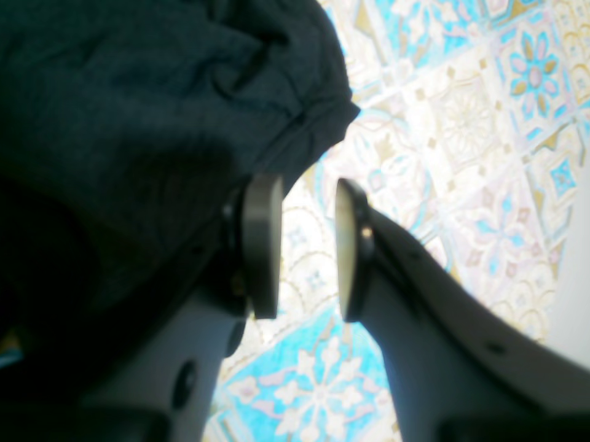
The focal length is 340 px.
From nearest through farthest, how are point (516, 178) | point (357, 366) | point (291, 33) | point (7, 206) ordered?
point (7, 206), point (291, 33), point (357, 366), point (516, 178)

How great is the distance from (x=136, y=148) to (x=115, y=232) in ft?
0.116

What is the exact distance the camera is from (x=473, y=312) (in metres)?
0.062

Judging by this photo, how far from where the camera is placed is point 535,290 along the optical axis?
276 millimetres

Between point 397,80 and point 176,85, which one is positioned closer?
point 176,85

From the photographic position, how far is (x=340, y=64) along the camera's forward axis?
17.2 centimetres

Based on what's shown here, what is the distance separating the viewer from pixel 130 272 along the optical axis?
0.142 metres

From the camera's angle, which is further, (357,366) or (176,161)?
(357,366)

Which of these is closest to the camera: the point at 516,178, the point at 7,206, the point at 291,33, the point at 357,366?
the point at 7,206

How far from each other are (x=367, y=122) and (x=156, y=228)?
0.441 ft

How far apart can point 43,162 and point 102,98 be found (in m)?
0.033

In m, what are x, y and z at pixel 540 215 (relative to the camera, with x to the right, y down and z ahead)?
(0.205, -0.004, 0.276)

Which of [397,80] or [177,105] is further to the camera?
[397,80]

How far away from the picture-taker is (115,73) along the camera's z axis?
0.450 feet

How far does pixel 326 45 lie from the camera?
0.168 metres

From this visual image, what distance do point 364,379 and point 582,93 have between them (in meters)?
0.319

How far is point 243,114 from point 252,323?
10.6 centimetres

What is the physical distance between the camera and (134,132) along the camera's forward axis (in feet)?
0.461

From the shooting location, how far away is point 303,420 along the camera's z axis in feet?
0.632

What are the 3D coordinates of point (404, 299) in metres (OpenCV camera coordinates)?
(0.024, 0.017, 0.072)

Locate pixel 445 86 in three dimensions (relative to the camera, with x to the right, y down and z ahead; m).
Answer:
(0.103, -0.093, 0.229)

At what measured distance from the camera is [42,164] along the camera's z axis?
0.127m

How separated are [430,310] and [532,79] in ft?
0.964
